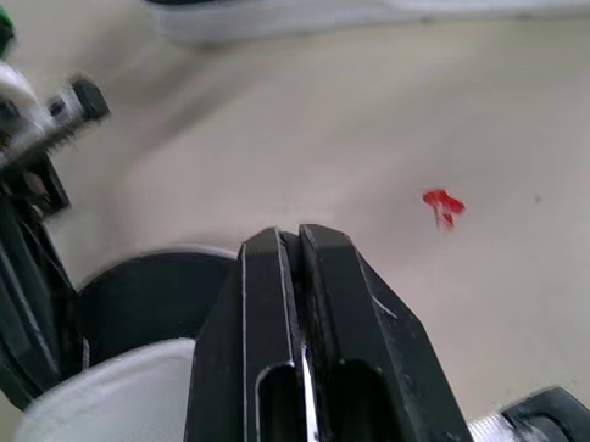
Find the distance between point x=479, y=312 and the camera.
About 13.6 cm.

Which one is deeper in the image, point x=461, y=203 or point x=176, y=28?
Point x=176, y=28.

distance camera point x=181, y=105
About 19.8 cm.

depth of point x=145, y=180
About 18.8 cm.

